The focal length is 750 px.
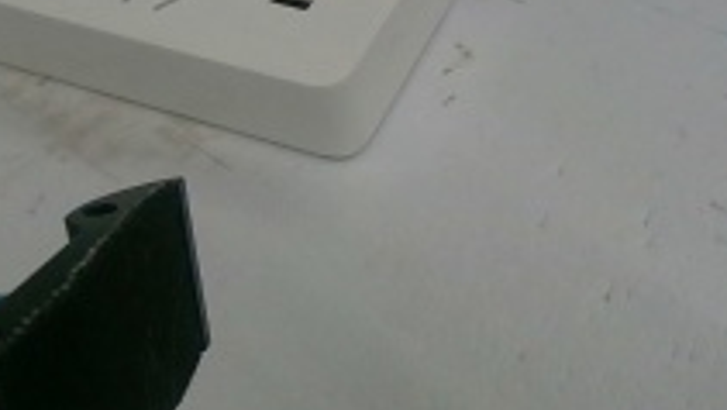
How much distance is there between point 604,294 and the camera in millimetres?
185

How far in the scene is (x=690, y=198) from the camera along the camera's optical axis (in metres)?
0.199

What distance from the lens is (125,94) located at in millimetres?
244

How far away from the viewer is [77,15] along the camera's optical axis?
22.8cm

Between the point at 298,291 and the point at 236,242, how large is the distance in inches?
0.96

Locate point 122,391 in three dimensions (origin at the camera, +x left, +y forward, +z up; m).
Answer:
(0.026, 0.083, -0.020)

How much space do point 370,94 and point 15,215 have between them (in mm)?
105

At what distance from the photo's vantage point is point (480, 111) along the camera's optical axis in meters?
0.227

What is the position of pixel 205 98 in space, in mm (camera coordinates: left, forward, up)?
(44, 225, 30)

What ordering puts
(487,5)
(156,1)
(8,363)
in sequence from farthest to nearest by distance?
(487,5)
(156,1)
(8,363)

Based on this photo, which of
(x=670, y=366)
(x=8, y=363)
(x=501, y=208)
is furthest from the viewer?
(x=501, y=208)

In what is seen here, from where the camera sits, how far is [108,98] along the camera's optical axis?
24.9 centimetres

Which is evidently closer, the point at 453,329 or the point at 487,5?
the point at 453,329

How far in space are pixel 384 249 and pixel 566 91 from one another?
7.9cm

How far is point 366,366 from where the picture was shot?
0.182 metres

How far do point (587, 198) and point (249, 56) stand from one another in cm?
9.9

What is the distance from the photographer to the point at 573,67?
234 millimetres

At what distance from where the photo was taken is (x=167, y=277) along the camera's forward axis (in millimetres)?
96

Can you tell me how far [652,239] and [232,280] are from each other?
0.367ft

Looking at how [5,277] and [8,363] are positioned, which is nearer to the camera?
[8,363]

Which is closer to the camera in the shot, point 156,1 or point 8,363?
point 8,363

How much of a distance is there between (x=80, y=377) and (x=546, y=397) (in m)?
0.121

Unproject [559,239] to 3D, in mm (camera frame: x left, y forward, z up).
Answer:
(-53, 196, -9)
